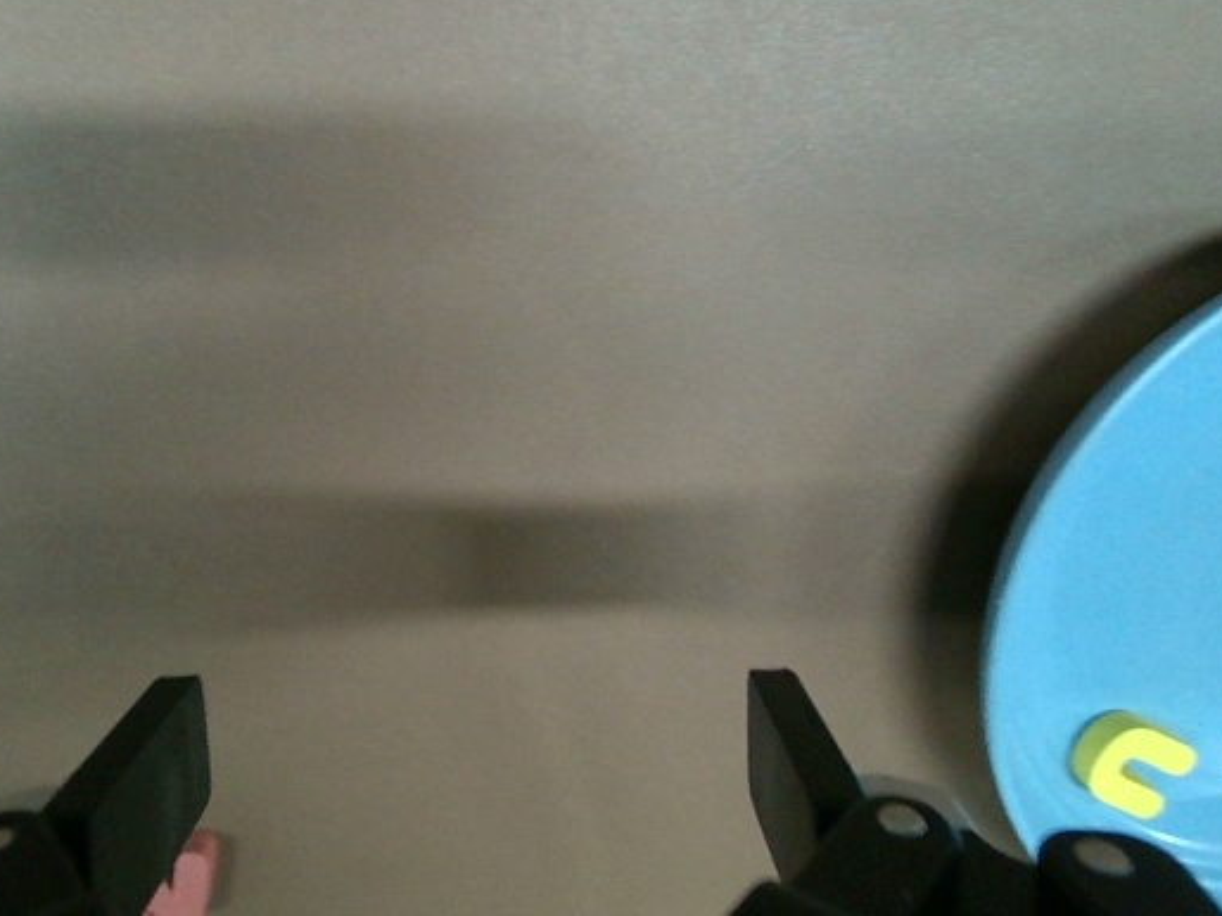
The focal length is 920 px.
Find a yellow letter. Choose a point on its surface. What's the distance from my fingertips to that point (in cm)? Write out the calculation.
Where the fingertips would meet: pixel (478, 684), depth: about 16.4 cm
Yellow letter: pixel (1123, 753), depth: about 23.0 cm
Ahead = object depth - fingertip depth = 23.0 - 16.4 = 6.6 cm
Right of the fingertips: about 15.9 cm
Down from the fingertips: about 4.2 cm
Total distance = sqrt(ahead^2 + right^2 + down^2) = sqrt(6.6^2 + 15.9^2 + 4.2^2) = 17.7 cm
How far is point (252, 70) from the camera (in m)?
0.19
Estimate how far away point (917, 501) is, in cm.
22.1
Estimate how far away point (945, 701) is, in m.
0.24
